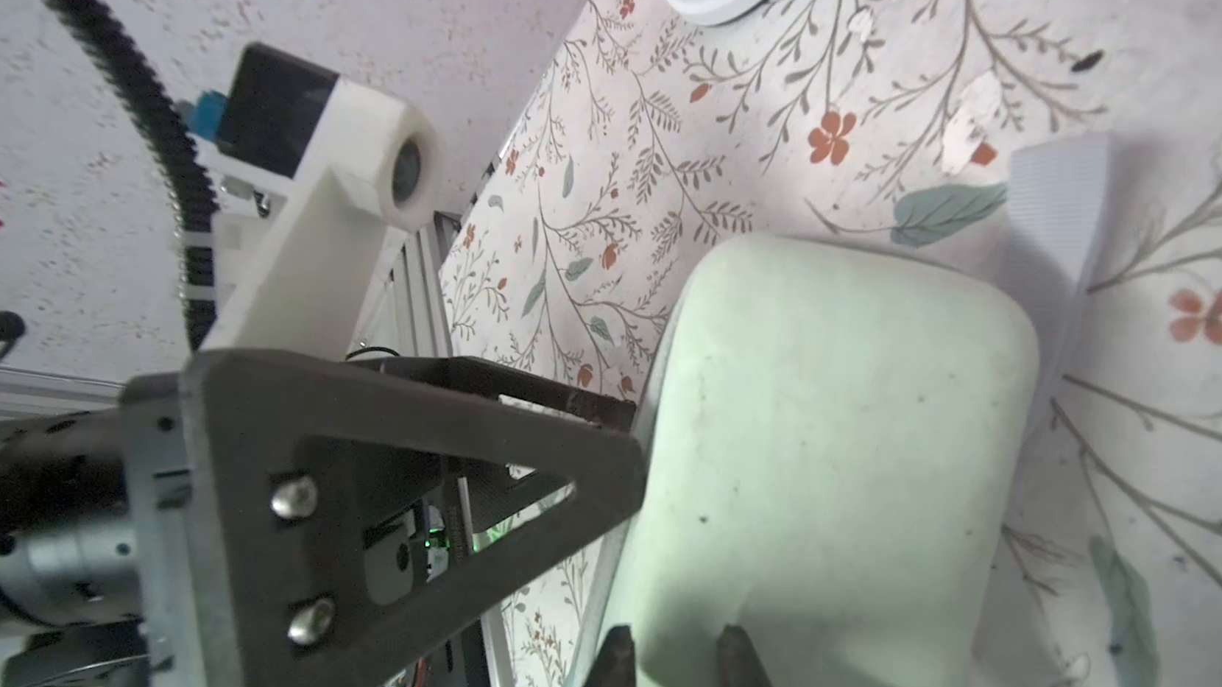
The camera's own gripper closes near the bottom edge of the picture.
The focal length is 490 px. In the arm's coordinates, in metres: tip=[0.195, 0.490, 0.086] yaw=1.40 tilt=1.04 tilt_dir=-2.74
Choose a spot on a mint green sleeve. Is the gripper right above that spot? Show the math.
Mint green sleeve: at (832, 441)
Spot straight below the gripper: (678, 658)
Error right in the picture ≈ 0.033 m
Error up in the picture ≈ 0.035 m
Picture right, in the arm's axes = (cos(yaw), sin(yaw)) = (cos(1.40), sin(1.40)) = (0.170, 0.985)
Picture up, in the arm's axes = (-sin(yaw), cos(yaw)) = (-0.985, 0.170)
Move = error right * picture right + error up * picture up = 0.033 * (0.170, 0.985) + 0.035 * (-0.985, 0.170) = (-0.029, 0.038) m
Goal = tip + move = (0.195, 0.490) + (-0.029, 0.038) = (0.166, 0.528) m
Distance to move = sqrt((-0.029)^2 + 0.038^2) = 0.048 m
Lined up (within 0.02 m)? 0.048 >= 0.02, so no
